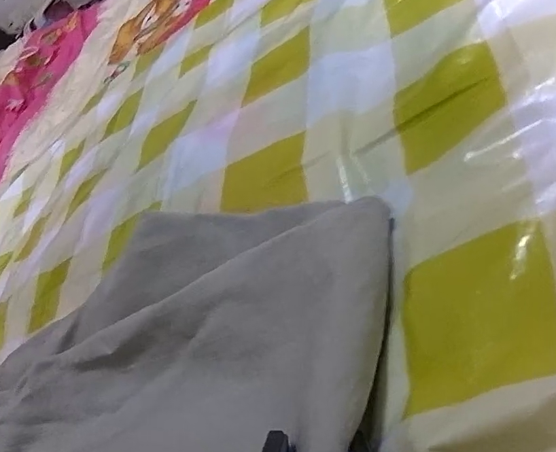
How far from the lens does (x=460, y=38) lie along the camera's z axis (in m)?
0.226

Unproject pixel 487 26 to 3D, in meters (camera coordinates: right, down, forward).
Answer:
(0.096, -0.099, 0.214)

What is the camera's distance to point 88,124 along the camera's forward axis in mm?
604

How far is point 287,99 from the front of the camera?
0.297 metres

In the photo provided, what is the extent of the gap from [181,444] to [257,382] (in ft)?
0.129

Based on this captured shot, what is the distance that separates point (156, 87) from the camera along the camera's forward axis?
491 mm

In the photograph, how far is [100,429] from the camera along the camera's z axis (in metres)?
0.206

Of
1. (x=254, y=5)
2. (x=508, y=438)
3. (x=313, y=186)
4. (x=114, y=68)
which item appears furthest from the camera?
(x=114, y=68)

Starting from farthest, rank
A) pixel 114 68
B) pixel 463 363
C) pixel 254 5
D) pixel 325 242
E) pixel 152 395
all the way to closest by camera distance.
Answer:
pixel 114 68 > pixel 254 5 > pixel 152 395 > pixel 325 242 > pixel 463 363

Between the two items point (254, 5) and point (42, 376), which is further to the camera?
point (254, 5)

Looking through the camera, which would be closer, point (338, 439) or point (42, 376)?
point (338, 439)

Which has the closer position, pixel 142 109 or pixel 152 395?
pixel 152 395

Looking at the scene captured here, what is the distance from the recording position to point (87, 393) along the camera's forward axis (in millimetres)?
224

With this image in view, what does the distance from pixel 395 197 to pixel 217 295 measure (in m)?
0.080

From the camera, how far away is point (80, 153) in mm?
548

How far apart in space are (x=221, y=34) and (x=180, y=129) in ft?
0.450

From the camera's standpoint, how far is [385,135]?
0.228 meters

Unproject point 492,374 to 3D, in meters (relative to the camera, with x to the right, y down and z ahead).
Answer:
(0.059, 0.039, 0.126)

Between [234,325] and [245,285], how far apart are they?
0.61 inches

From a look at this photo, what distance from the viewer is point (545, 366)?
116mm

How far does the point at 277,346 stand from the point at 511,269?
0.081m

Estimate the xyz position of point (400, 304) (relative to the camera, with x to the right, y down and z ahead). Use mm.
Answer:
(38, 24, 153)

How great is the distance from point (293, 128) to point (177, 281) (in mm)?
108
